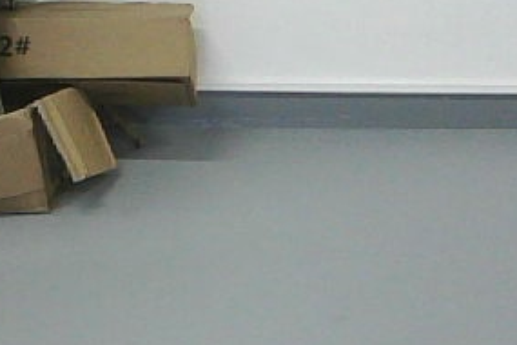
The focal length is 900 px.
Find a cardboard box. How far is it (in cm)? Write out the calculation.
Position in the image: (126, 53)
Edges: (95, 4), (95, 100)
Size in pixels = 100 - 4 = 96 px
Actual size ≈ 24.6 cm
Depth = focal length · actual size / size in pixels = 900 · 24.6 / 96 = 230.6 cm
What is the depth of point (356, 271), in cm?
189.5
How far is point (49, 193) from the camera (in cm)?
215.0
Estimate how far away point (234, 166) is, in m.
2.358
